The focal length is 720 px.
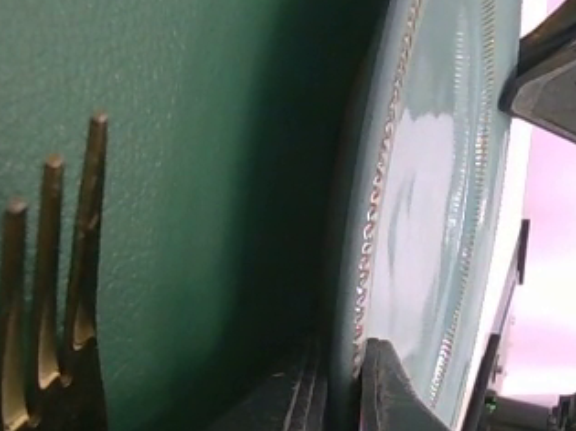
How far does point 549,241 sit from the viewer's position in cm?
83.2

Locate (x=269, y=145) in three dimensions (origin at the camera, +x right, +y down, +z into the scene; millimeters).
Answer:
(-3, -12, 130)

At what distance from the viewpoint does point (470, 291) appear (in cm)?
28.9

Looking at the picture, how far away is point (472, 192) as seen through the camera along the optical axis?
0.903ft

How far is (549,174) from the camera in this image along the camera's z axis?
2.596 ft

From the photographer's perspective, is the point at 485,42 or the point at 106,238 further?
the point at 485,42

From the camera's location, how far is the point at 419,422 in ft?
0.298

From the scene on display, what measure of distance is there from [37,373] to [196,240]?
1.42 inches

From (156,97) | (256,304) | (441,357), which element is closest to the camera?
(156,97)

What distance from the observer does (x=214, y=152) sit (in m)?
0.112

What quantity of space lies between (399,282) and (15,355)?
148 mm

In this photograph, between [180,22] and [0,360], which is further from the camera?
[180,22]

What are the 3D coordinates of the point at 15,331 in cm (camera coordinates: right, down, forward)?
(-2.8, 1.2, 7.6)

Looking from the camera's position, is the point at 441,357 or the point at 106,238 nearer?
the point at 106,238

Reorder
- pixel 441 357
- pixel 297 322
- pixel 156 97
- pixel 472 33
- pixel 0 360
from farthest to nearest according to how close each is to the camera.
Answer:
pixel 441 357
pixel 472 33
pixel 297 322
pixel 156 97
pixel 0 360

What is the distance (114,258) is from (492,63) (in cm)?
20.3

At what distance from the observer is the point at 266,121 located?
12.8 centimetres

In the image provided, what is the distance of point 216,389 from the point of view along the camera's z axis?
126 mm

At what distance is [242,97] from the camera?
0.118m

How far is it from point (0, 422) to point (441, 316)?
22.1 centimetres

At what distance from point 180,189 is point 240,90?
0.072ft

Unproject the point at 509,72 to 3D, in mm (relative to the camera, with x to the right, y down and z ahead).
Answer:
(88, -57, 280)
